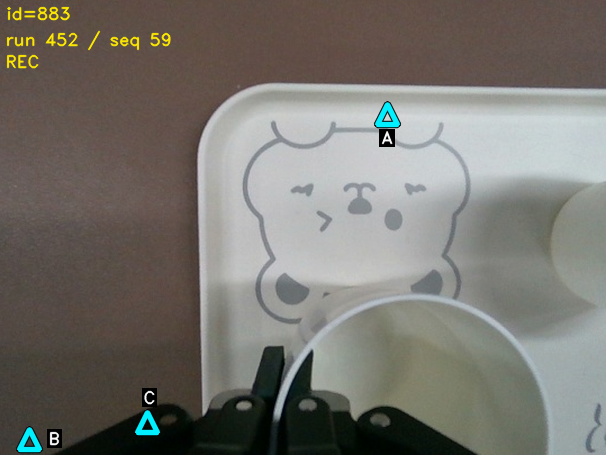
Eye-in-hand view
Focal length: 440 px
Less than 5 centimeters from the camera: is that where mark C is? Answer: no
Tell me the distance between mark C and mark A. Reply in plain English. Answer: approx 15.4 centimeters
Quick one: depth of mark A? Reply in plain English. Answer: It's 19.7 centimeters away.
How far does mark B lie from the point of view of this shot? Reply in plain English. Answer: About 19.5 centimeters.
